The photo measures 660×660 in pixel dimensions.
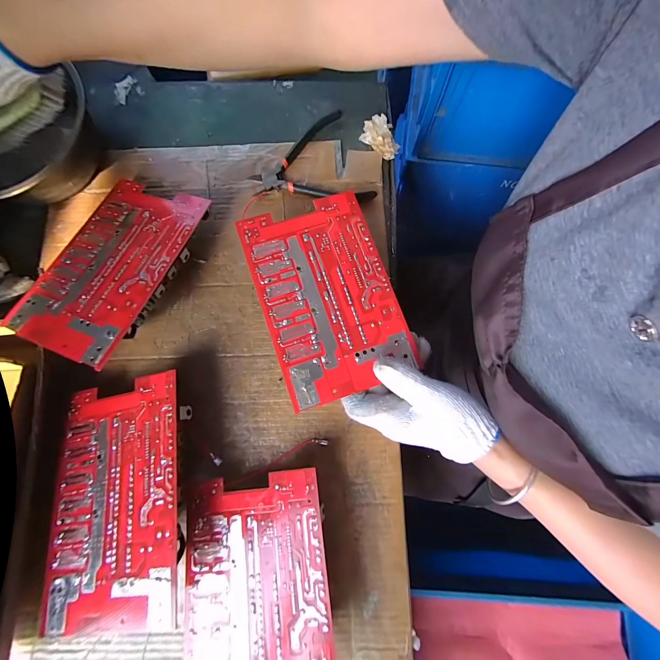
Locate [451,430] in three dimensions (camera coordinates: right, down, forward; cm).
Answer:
(10.3, 8.5, 24.2)

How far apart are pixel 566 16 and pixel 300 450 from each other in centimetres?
35.7

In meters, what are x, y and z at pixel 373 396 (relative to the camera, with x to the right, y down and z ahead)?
(0.040, 0.062, 0.264)

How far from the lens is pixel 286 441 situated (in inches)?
11.73

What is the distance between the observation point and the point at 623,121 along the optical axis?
146 mm

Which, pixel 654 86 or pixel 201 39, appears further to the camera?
pixel 201 39

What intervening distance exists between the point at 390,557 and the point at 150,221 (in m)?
0.42

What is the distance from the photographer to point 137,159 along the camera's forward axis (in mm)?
357

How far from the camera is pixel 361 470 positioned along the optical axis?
293 millimetres

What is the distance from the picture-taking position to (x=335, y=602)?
268 mm

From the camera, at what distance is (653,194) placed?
137 mm

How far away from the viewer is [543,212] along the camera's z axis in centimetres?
18.9

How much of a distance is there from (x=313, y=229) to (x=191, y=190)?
0.581 ft

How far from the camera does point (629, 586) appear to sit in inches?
8.46

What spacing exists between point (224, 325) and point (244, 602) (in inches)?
9.88

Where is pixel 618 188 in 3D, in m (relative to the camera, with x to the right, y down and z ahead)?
(0.154, -0.076, 0.152)

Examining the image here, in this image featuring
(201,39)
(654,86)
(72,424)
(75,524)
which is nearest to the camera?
(654,86)

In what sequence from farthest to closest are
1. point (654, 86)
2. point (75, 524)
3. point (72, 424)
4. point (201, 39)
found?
point (72, 424), point (75, 524), point (201, 39), point (654, 86)

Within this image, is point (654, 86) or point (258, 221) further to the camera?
point (258, 221)

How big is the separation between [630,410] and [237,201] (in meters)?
0.39

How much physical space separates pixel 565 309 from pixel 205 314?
323 mm

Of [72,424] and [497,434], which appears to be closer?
[497,434]

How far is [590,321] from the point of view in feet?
0.55
